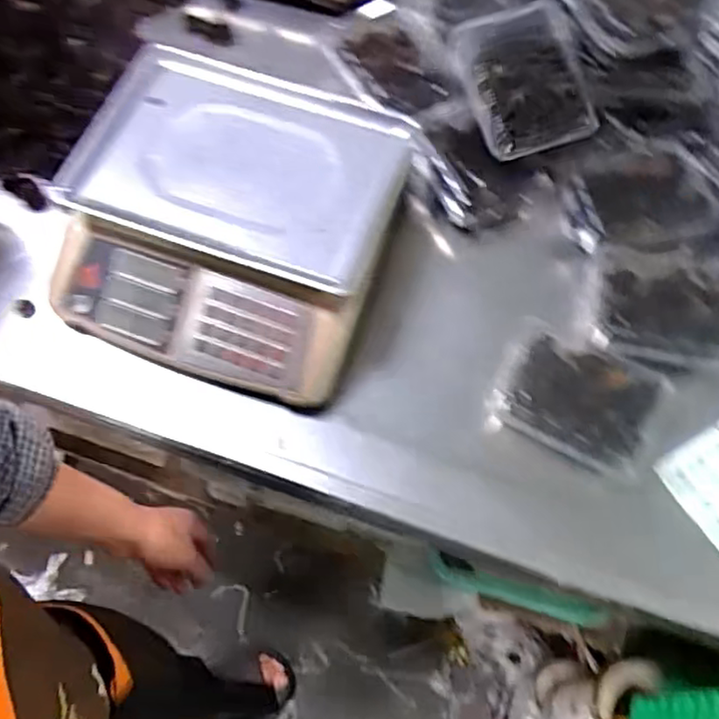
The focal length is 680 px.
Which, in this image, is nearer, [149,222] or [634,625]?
[149,222]

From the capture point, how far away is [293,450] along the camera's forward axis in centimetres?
72.6

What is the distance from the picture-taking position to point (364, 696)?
1348 mm

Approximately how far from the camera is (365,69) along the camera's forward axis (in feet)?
2.979

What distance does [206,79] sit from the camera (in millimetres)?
795

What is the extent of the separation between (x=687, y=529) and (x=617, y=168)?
44.7 centimetres

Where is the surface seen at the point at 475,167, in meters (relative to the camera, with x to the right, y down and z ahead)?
(0.147, -0.244, 0.867)

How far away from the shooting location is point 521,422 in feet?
2.390

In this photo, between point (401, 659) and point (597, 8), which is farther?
point (401, 659)

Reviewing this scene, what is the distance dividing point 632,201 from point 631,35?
0.193m

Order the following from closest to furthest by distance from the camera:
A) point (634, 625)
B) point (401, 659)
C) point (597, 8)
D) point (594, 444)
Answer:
1. point (594, 444)
2. point (597, 8)
3. point (634, 625)
4. point (401, 659)

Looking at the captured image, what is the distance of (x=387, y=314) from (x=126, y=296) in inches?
11.56

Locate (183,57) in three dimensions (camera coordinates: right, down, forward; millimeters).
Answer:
(-209, -359, 810)

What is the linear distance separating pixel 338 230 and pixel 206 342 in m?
0.187

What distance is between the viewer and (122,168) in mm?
769

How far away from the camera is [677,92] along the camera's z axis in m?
0.850

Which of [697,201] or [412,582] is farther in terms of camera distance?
[412,582]

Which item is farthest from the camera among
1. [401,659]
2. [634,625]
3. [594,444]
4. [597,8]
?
[401,659]

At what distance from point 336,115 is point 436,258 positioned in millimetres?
221

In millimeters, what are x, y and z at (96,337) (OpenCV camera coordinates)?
(-305, -26, 791)

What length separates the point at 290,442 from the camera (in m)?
0.730

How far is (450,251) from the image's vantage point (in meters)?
0.900

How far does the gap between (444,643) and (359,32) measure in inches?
44.72
